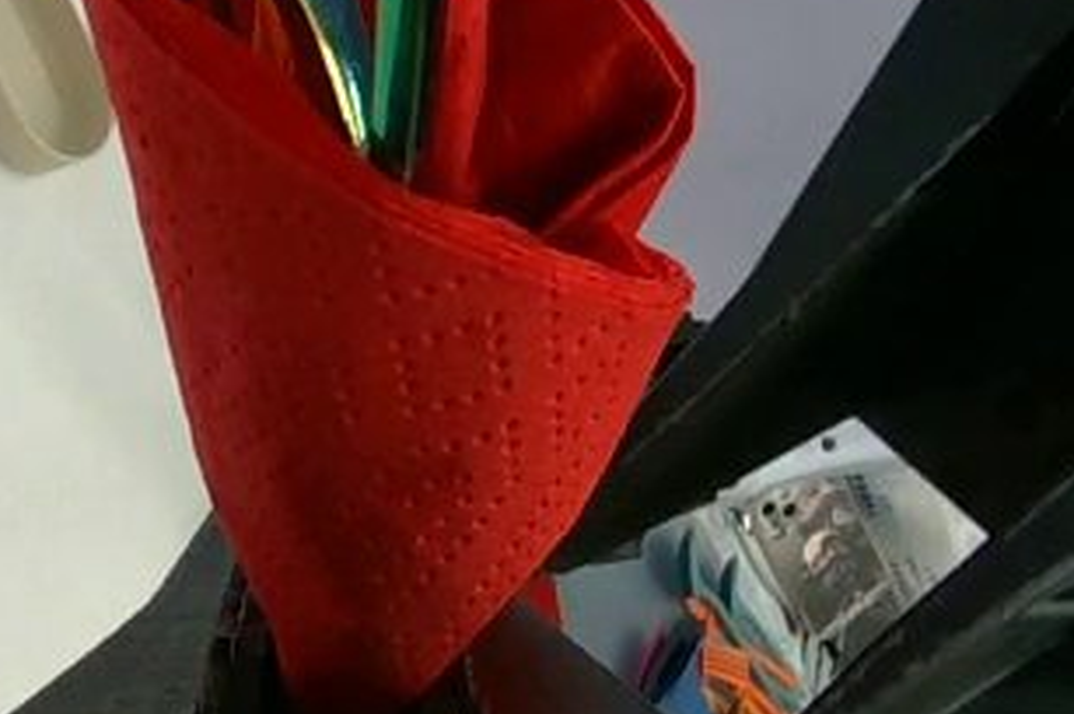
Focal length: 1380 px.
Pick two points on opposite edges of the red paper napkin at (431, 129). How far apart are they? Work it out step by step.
Actual size ≈ 3.9 cm
Edge pixels: (137, 205), (686, 65)
Size in the image = sqrt((686 - 137)^2 + (205 - 65)^2) = 567 px
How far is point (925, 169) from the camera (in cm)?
16.4
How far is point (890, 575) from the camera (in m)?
1.041
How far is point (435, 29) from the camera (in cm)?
8.7
